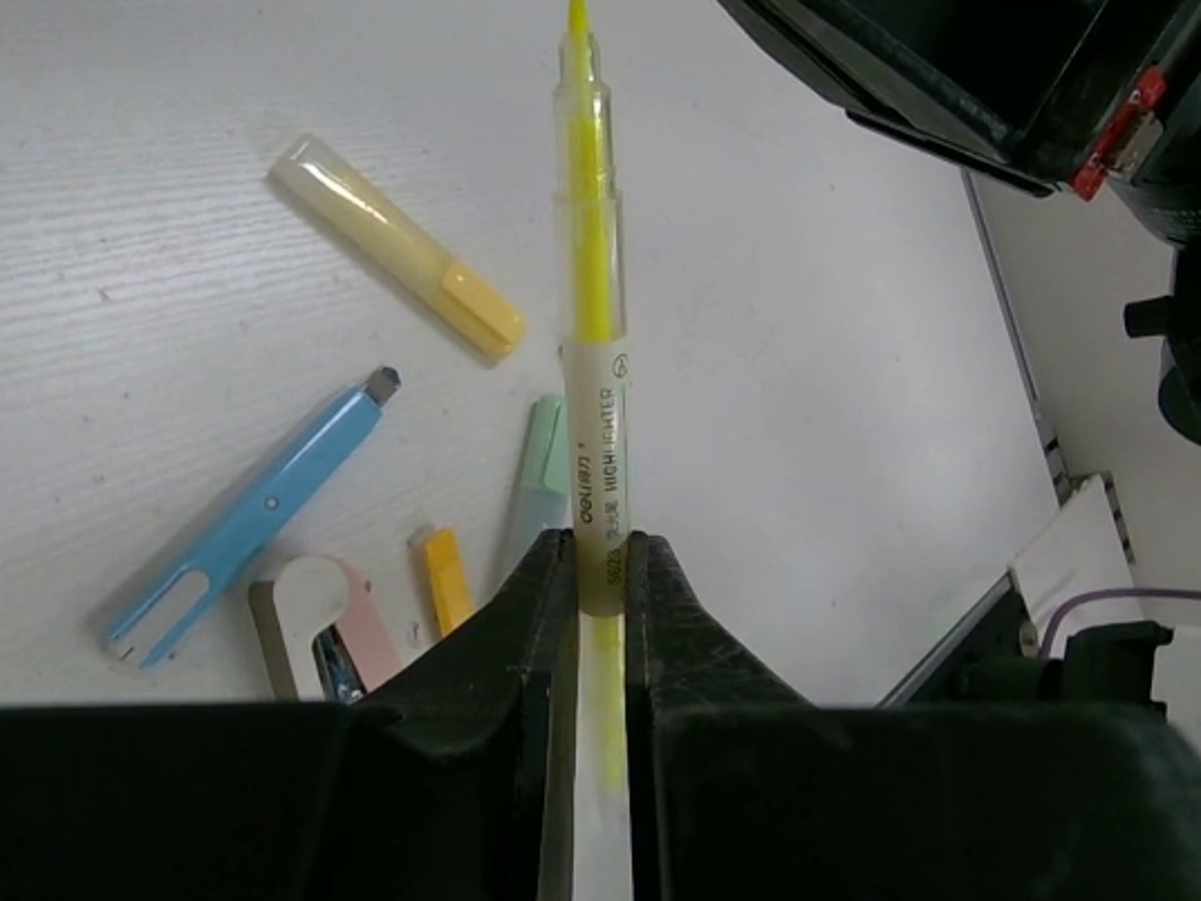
- To end up at the yellow marker near [585, 200], should the yellow highlighter near [312, 171] be nudged left or right?
= right
- Is the yellow marker near [585, 200] a place that the yellow highlighter near [312, 171] reaches by moving closer to the camera or farther from the camera?
= closer
- Seen from the wrist camera, is moving the blue pen near [187, 588] toward the yellow marker near [585, 200] a move to the right or to the left?
= right
- Does the blue pen near [187, 588] lie closer to the camera than the yellow marker near [585, 200], or farther from it?
= farther
- From the blue pen near [187, 588], which vertical direction in the image leads to the yellow highlighter near [312, 171]? Say up or down.
= up
- I need the image direction: is the blue pen near [187, 588] up or down from the yellow marker near [585, 200] in this shot?
= down
